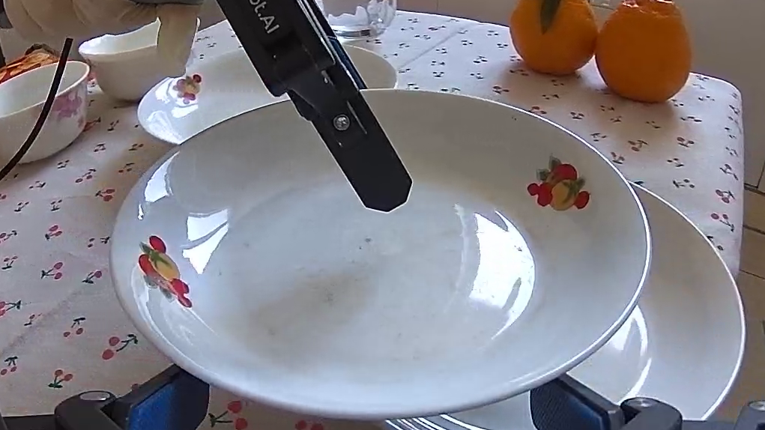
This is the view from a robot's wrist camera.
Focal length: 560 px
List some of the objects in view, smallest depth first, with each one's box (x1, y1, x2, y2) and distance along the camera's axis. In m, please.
- white bowl: [79, 21, 175, 102]; 0.420 m
- white round plate: [138, 46, 397, 144]; 0.433 m

